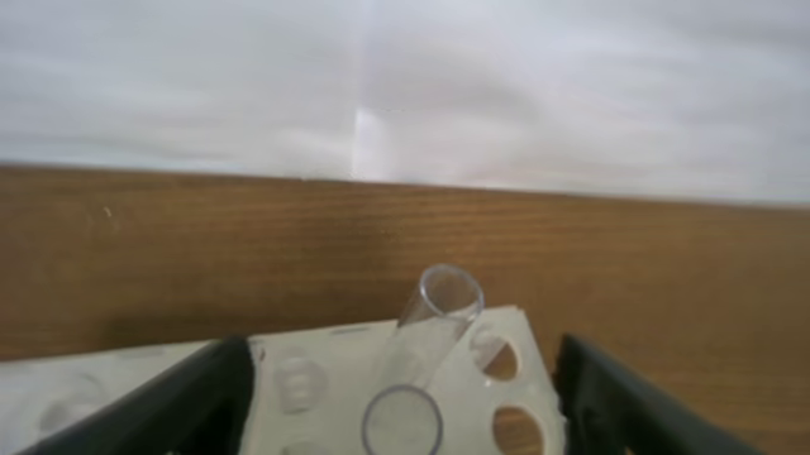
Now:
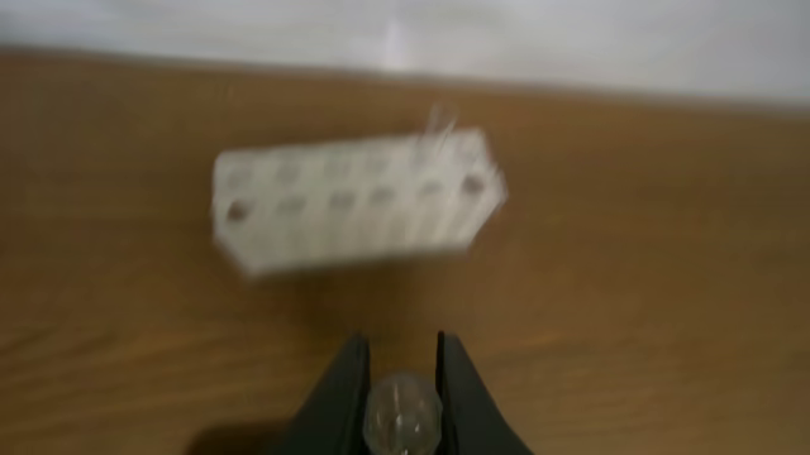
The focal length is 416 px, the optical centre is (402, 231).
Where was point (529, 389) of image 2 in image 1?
out of view
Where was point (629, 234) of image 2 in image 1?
[756, 424]
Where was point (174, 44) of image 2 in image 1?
[37, 144]
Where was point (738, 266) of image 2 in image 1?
out of view
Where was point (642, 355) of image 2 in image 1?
out of view
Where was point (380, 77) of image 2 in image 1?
[347, 188]
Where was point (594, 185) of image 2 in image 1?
[675, 338]
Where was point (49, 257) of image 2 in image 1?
out of view
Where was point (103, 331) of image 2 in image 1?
out of view
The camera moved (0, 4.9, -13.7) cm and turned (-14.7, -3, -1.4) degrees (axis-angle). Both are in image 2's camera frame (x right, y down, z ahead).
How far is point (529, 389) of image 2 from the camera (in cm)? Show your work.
Same point in image 1: out of view, so can't triangulate
Depth by eye ≈ 31.4 cm
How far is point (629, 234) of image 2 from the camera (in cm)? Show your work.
Same point in image 1: (756, 424)
Lens distortion: small
Corrected for the turn = (756, 424) rotated by (14.7, 3, 1.4) degrees = (760, 320)
Parallax in x = 760 - 629 = 131 px
Pixels from centre = 760 - 402 = 358 px
Depth = (focal length · move right - pixels from centre · move ahead) / parallax = (416 · 0 - 358 · (-13.7)) / 131 = (0 - (-4904.6)) / 131 = 4904.6 / 131 = 37.4 cm
